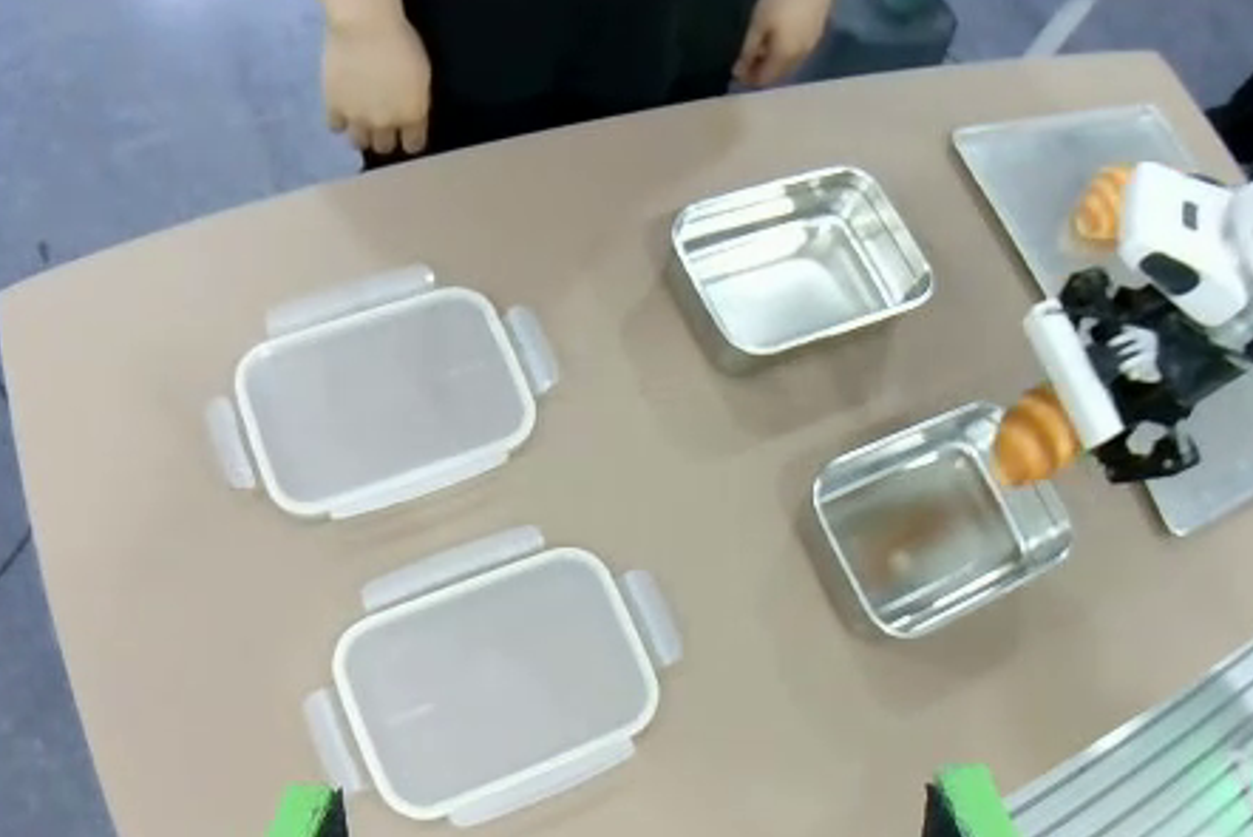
Side to side, the width of the tray at (798, 262) is about 12.2 cm.
By my estimate, the tray at (798, 262) is 78.2 cm from the camera.
